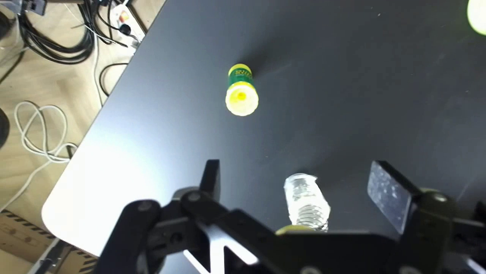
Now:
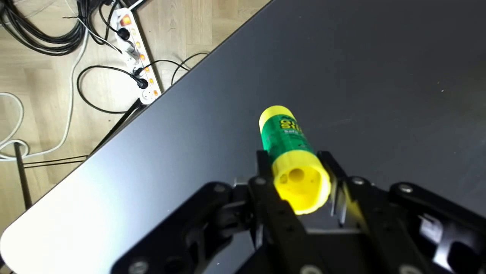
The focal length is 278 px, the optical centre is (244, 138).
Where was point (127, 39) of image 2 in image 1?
[129, 34]
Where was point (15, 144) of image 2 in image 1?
[67, 146]
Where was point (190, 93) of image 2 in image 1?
[140, 70]
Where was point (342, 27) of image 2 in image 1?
out of view
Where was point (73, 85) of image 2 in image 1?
[97, 86]
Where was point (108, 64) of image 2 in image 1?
[121, 61]
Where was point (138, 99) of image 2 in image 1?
hidden
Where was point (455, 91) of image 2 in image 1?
[393, 8]
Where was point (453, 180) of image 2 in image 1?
[418, 99]
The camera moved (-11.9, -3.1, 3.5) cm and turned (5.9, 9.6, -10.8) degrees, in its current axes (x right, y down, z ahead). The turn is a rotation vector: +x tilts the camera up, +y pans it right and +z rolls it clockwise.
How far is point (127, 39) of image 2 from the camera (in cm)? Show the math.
Match in image 1: (129, 34)
Lens distortion: small
With the camera's turn undone = (129, 34) rotated by (-5.9, -9.6, 10.8) degrees = (97, 34)
Parallax in x = 97 − 127 = -30 px
Pixels from centre = 97 − 244 = -147 px
Depth = (focal length × move right − pixels from centre × move ahead) / parallax = (278 × (-11.9) − (-147) × 3.5) / (-30) = (-3308.2 − (-514.5)) / (-30) = -2793.7 / (-30) = 93.1 cm
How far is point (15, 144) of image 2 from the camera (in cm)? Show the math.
Match in image 1: (67, 146)
Lens distortion: small
With the camera's turn undone = (67, 146) rotated by (-5.9, -9.6, 10.8) degrees = (-8, 135)
Parallax in x = -8 − 15 = -23 px
Pixels from centre = -8 − 244 = -252 px
Depth = (focal length × move right − pixels from centre × move ahead) / parallax = (278 × (-11.9) − (-252) × 3.5) / (-23) = (-3308.2 − (-882)) / (-23) = -2426.2 / (-23) = 105.5 cm
